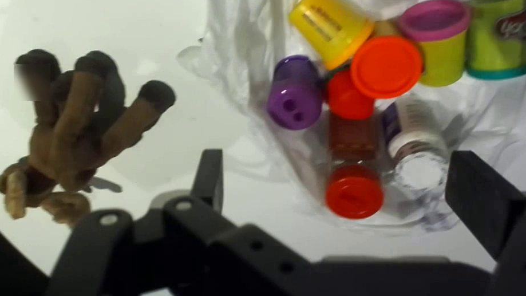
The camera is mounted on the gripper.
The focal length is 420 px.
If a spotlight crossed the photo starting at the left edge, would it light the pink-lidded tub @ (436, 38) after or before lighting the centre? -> after
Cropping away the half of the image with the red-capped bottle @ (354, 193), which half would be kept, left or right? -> left
